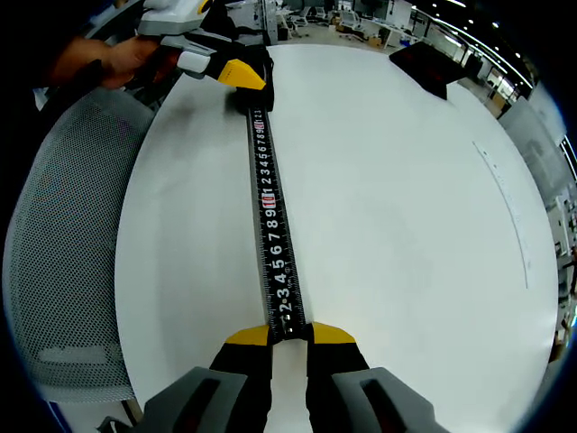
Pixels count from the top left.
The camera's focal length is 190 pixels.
Depth reading at the point at column 200, row 355?
[A] 56 millimeters
[B] 116 millimeters
[C] 27 millimeters
[D] 13 millimeters

B

Taking depth into account, what's the distance between the point at column 274, row 365 and the point at column 280, row 317?
[A] 33 millimeters
[B] 48 millimeters

B

I want to know how far the point at column 274, row 365 is from the camera.
[A] 21 millimeters
[B] 66 millimeters
[C] 37 millimeters
[D] 115 millimeters

D

How much distance separates the camera from the point at column 390, row 316?
[A] 254 millimeters
[B] 31 millimeters
[C] 126 millimeters
[D] 62 millimeters

C

Compute the norm of the vector from the point at column 203, row 104 to the point at column 253, row 161.
[A] 368 millimeters
[B] 186 millimeters
[C] 94 millimeters
[D] 727 millimeters

B

Is the point at column 203, row 104 farther from the camera than the point at column 253, row 161, or is it the other way around?
[A] the point at column 253, row 161
[B] the point at column 203, row 104

B

Please tell me the depth of the point at column 410, row 307 as seen from the camera.
[A] 255 millimeters
[B] 127 millimeters

B

